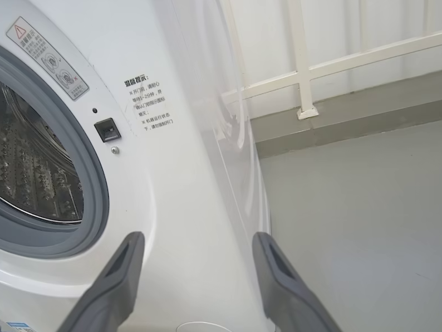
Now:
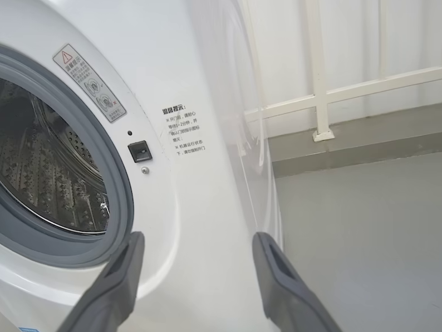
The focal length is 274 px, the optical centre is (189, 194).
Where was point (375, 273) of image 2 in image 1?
[361, 246]
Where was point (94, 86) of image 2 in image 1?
[52, 61]
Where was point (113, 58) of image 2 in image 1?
[66, 27]
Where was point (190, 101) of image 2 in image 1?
[152, 71]
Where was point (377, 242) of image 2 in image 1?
[363, 216]
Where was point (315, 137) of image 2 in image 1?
[300, 115]
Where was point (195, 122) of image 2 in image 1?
[160, 94]
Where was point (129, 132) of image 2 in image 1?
[94, 110]
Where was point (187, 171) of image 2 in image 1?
[157, 147]
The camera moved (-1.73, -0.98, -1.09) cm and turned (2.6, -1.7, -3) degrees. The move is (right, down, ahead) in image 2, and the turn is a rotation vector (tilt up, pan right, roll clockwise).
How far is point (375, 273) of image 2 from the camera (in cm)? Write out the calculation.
Same point in image 1: (361, 246)
Lens distortion: small
With the camera's turn undone = (361, 246) rotated by (-2.6, 1.7, 3) degrees = (371, 270)
Parallax in x = 371 - 375 = -4 px, too small to triangulate
Depth by eye ≈ 53.2 cm
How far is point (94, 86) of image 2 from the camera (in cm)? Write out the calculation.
Same point in image 1: (52, 61)
Lens distortion: small
With the camera's turn undone = (52, 61) rotated by (-2.6, 1.7, 3) degrees = (71, 71)
Parallax in x = 71 - 94 = -23 px
Pixels from centre = 71 - 189 = -118 px
Depth = (focal length · move right - pixels from centre · move ahead) / parallax = (274 · (-1.73) - (-118) · (-1.09)) / (-23) = (-474.02 - 128.62) / (-23) = -602.64 / (-23) = 26.2 cm
